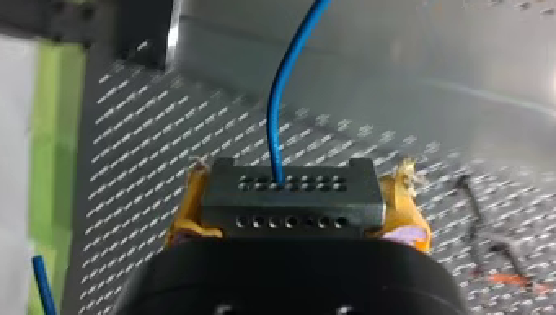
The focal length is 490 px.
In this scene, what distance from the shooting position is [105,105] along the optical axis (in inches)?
18.86

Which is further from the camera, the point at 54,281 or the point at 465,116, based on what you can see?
the point at 54,281

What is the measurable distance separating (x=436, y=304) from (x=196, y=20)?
0.40m

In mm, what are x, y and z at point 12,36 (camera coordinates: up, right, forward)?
(117, -257, 482)

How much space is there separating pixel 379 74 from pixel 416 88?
34 mm

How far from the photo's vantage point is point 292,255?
8.1 cm

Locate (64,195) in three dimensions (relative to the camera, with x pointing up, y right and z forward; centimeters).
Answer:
(-3.9, -22.4, 52.0)

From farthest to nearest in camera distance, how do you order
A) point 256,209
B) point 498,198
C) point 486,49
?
point 498,198 → point 486,49 → point 256,209

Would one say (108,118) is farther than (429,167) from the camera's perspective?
Yes

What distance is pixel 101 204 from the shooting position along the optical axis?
51.5 centimetres

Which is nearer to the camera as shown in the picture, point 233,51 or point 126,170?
point 233,51

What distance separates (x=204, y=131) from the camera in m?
0.47

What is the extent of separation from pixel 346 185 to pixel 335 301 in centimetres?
4.9

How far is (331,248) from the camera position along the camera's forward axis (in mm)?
83

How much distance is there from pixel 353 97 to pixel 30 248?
0.39 m

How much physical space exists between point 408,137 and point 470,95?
0.202 ft

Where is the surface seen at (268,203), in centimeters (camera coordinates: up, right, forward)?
(-1.1, -0.2, 11.5)

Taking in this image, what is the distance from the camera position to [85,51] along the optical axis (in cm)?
46.5

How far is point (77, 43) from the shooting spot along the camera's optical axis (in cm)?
46.5

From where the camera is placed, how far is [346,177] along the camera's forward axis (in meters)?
0.12

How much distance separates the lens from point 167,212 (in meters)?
0.50

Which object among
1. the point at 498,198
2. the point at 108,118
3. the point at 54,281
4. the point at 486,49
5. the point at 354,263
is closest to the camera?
the point at 354,263

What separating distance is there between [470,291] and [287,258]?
0.43 metres
